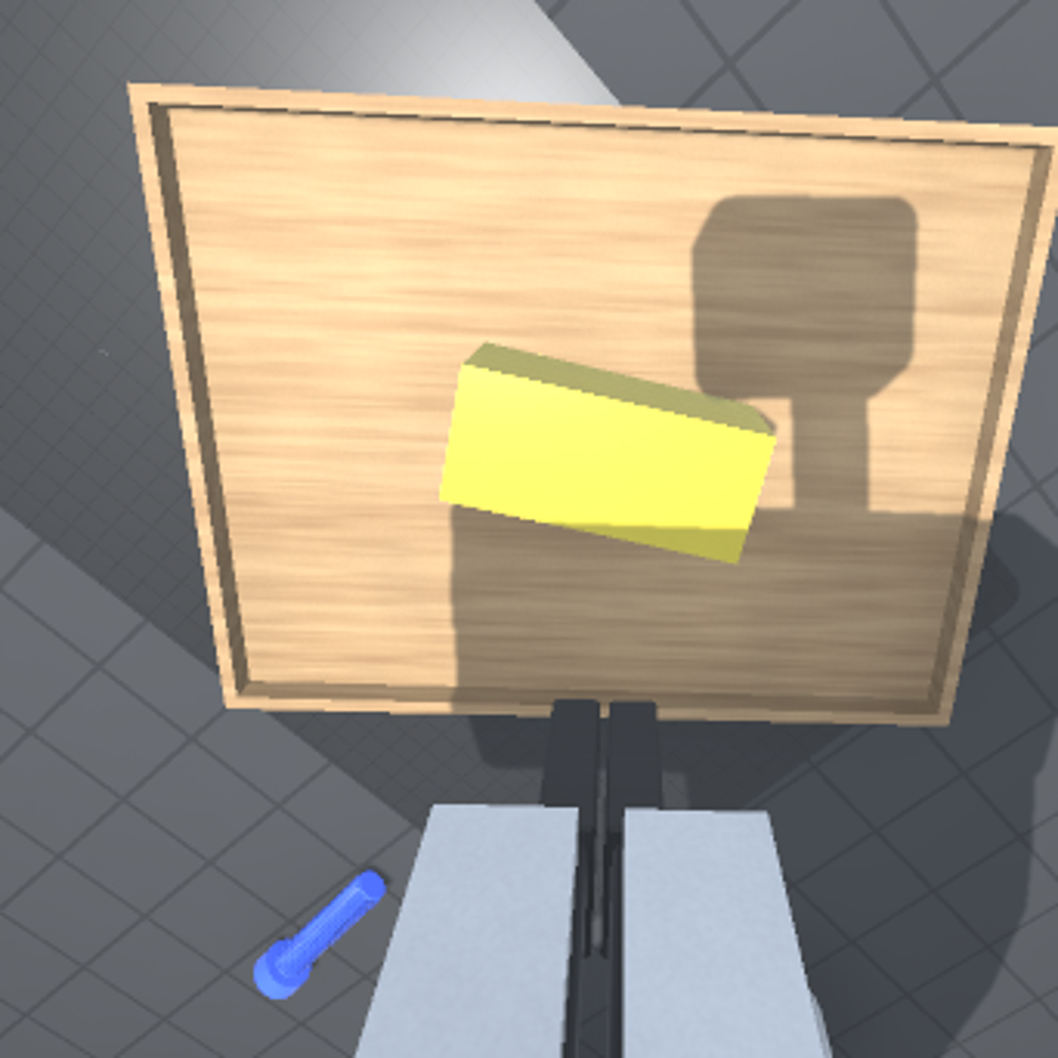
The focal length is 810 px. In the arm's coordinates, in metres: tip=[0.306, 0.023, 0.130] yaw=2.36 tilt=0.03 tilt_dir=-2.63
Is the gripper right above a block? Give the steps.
Block: at (604, 453)
Where the gripper would land: (608, 499)
Offset right in the image: about -0.002 m
Offset up in the image: about 0.012 m
Image right, in the arm's axes = (cos(yaw), sin(yaw)) = (cos(2.36), sin(2.36)) = (-0.710, 0.704)
Image up, in the arm's axes = (-sin(yaw), cos(yaw)) = (-0.704, -0.710)
Move = offset right * image right + offset up * image up = -0.002 * (-0.710, 0.704) + 0.012 * (-0.704, -0.710) = (-0.007, -0.010) m
Goal = tip + move = (0.306, 0.023) + (-0.007, -0.010) = (0.299, 0.013) m
Length of the move = sqrt((-0.007)^2 + (-0.010)^2) = 0.012 m
Lined up (within 0.02 m)? 0.012 < 0.02, so yes
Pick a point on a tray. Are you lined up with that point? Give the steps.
Tray: at (617, 270)
Where the gripper would land: (608, 499)
Offset right in the image: about 0.000 m
Offset up in the image: about 0.055 m
Image right, in the arm's axes = (cos(yaw), sin(yaw)) = (cos(2.36), sin(2.36)) = (-0.710, 0.704)
Image up, in the arm's axes = (-sin(yaw), cos(yaw)) = (-0.704, -0.710)
Move = offset right * image right + offset up * image up = 0.000 * (-0.710, 0.704) + 0.055 * (-0.704, -0.710) = (-0.039, -0.039) m
Goal = tip + move = (0.306, 0.023) + (-0.039, -0.039) = (0.267, -0.016) m
Length of the move = sqrt((-0.039)^2 + (-0.039)^2) = 0.055 m
Lined up (within 0.02 m)? 0.055 >= 0.02, so no
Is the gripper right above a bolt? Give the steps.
Bolt: at (295, 951)
Where the gripper would land: (608, 499)
Offset right in the image: about -0.112 m
Offset up in the image: about -0.194 m
Image right, in the arm's axes = (cos(yaw), sin(yaw)) = (cos(2.36), sin(2.36)) = (-0.710, 0.704)
Image up, in the arm's axes = (-sin(yaw), cos(yaw)) = (-0.704, -0.710)
Move = offset right * image right + offset up * image up = -0.112 * (-0.710, 0.704) + (-0.194) * (-0.704, -0.710) = (0.216, 0.059) m
Goal = tip + move = (0.306, 0.023) + (0.216, 0.059) = (0.522, 0.082) m
Length of the move = sqrt(0.216^2 + 0.059^2) = 0.224 m
Lined up (within 0.02 m)? 0.224 >= 0.02, so no
